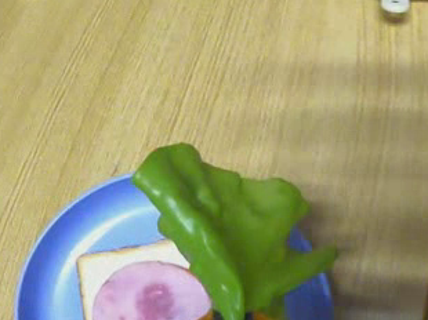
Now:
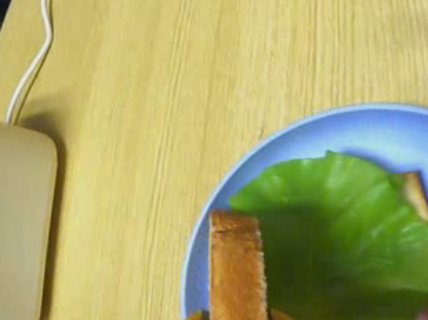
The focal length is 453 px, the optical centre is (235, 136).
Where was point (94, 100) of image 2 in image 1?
out of view
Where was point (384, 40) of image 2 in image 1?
[232, 120]
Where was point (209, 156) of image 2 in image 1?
[63, 178]
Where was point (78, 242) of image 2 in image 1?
out of view
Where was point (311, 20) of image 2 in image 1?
[181, 87]
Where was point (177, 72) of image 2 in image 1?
[57, 99]
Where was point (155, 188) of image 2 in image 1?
[10, 194]
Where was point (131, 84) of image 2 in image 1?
[15, 98]
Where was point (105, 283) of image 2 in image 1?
out of view
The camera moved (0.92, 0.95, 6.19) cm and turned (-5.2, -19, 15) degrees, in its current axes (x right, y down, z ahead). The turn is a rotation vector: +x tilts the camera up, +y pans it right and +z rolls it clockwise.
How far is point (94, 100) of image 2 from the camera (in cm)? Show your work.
In image 1: out of view, so can't triangulate
Estimated depth: about 42.1 cm
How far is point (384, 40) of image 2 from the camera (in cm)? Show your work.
In image 1: (232, 120)
Lens distortion: too large to triangulate
Estimated depth: about 26.1 cm
